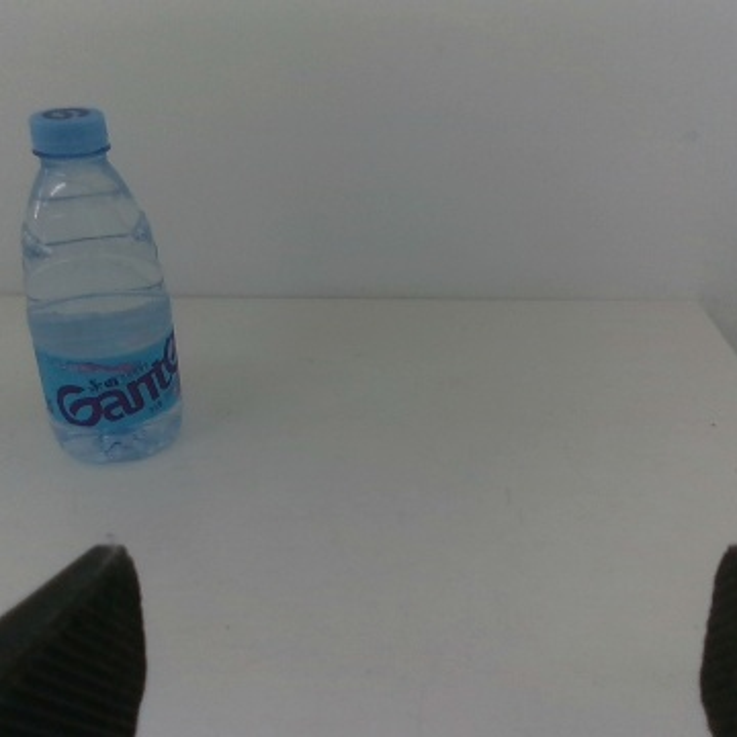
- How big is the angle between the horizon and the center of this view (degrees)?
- 27°
